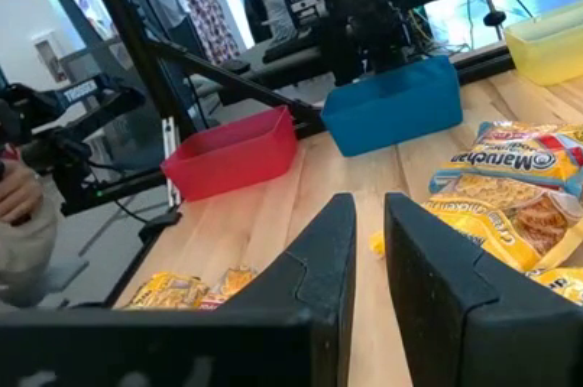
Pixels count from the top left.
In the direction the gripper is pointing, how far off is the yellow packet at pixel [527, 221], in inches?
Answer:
7.2
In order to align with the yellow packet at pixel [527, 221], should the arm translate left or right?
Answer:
right
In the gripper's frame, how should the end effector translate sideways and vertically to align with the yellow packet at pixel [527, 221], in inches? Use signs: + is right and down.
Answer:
4.9, 4.5
